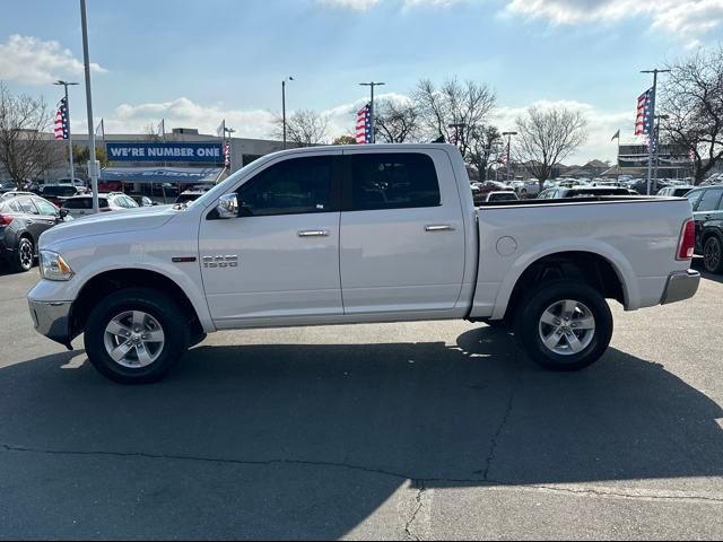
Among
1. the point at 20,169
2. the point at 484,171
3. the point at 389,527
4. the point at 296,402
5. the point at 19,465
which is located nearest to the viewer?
the point at 389,527

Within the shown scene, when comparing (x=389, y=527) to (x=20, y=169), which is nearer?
(x=389, y=527)

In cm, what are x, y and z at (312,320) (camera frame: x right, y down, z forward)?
(-44, 44, 527)

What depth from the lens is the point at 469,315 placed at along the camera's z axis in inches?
215

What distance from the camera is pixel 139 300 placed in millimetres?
5125

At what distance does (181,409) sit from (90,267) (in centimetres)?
150

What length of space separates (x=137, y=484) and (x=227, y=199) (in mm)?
2434

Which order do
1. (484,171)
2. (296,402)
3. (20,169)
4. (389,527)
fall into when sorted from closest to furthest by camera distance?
(389,527) < (296,402) < (20,169) < (484,171)

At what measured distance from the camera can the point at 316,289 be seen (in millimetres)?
5199

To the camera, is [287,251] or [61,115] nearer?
[287,251]

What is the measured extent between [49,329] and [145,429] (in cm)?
160

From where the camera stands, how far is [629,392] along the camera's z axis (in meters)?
4.91

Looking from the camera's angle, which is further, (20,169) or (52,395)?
(20,169)

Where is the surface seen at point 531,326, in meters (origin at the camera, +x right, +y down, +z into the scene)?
(1.56, 0.51, 5.34)

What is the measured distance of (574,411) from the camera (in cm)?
452

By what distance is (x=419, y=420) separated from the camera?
437 centimetres

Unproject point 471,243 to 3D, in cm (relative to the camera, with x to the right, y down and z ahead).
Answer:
(99, -25, 522)

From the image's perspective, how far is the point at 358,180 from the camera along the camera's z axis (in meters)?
5.26

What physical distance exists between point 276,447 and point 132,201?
66.1 feet

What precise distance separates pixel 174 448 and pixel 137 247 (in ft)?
6.23

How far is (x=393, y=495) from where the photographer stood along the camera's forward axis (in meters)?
3.33

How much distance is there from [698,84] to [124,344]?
28.2 metres

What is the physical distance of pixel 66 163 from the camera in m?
59.7
